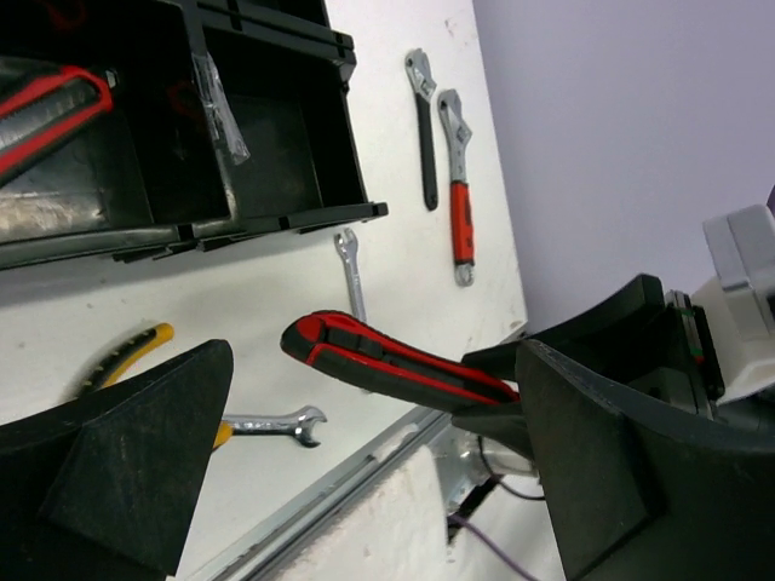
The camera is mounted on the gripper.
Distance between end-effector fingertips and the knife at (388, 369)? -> 4.4 inches
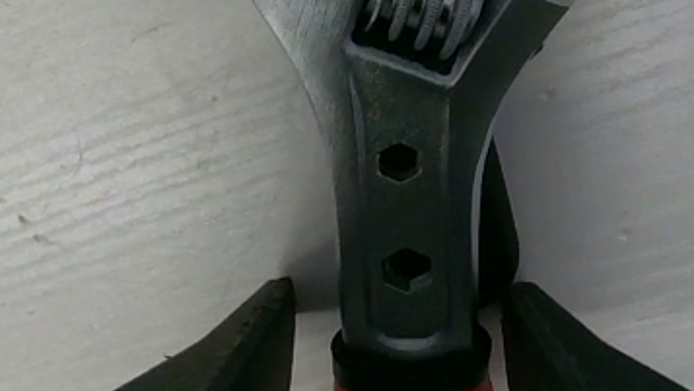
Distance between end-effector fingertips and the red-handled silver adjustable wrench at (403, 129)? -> 1.8 inches
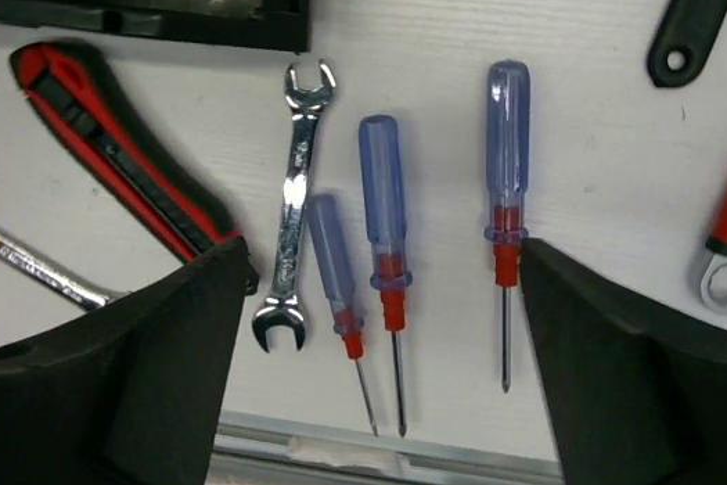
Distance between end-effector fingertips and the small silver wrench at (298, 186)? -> 4.8 inches
